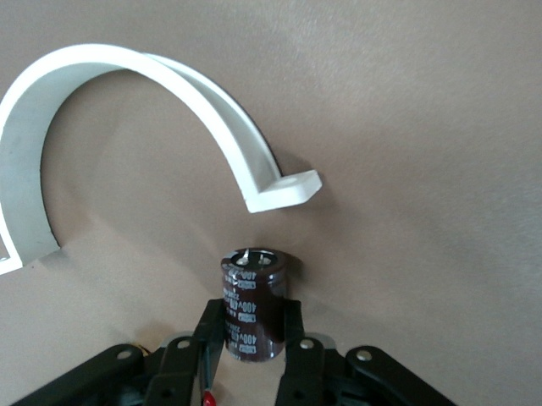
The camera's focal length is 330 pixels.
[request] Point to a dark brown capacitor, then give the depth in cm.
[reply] (x=252, y=303), 13.8 cm
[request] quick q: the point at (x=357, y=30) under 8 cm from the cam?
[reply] no
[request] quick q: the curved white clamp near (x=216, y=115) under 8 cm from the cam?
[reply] no
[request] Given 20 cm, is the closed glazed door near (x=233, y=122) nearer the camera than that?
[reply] can't see any closed glazed door
